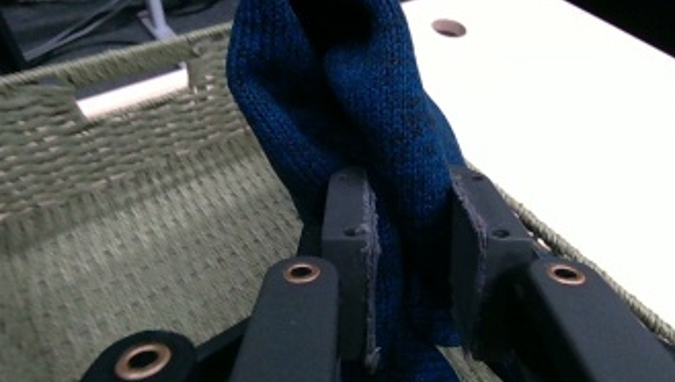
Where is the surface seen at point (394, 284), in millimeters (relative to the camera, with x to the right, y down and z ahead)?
(14, 22, 104)

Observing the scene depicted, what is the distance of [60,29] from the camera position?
5.525ft

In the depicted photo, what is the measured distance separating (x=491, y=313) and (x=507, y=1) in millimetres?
719

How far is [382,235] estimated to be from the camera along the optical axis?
10.1cm

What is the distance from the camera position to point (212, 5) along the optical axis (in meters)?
1.88

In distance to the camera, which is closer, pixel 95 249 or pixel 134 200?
pixel 95 249

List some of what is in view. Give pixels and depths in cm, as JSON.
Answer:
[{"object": "blue knit", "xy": [364, 113], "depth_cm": 9.2}]

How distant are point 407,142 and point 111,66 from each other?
29.1 centimetres

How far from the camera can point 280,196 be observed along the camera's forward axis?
388mm

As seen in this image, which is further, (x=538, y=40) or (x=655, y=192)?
(x=538, y=40)

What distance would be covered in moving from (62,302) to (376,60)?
31.4 centimetres

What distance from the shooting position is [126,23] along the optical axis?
5.698 feet

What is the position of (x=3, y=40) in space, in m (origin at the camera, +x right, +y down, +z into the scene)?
(-0.791, -0.359, 1.093)

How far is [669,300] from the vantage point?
1.154 ft

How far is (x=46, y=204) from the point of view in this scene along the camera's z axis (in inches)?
14.18

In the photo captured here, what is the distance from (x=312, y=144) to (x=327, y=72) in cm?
1.9

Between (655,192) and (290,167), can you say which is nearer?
(290,167)

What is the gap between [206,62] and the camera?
0.36 meters
